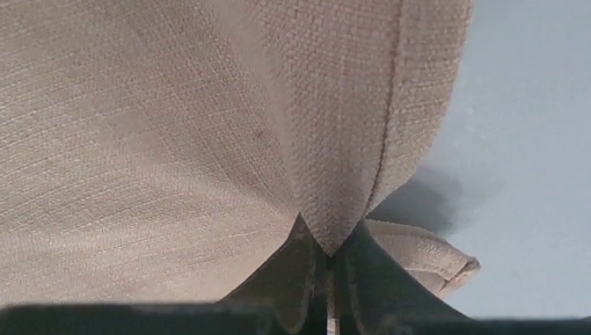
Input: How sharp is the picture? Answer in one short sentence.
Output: The fabric's weave is fairly clear, but the dark tips at the bottom edge are blurry.
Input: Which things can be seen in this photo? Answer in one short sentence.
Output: A beige-pink piece of fabric, dark gripper fingers and a pale grey-blue surface are in view.
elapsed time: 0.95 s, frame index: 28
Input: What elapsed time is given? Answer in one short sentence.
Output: The elapsed time given is 0.95 s.
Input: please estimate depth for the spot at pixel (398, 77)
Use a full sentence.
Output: From the viewpoint of this photo, the spot at pixel (398, 77) is 10 cm away.
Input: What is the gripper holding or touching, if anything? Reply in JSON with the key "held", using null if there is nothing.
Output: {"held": "cloth"}
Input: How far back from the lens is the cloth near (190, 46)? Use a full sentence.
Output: From where the picture was taken, the cloth near (190, 46) is about 12 cm away.
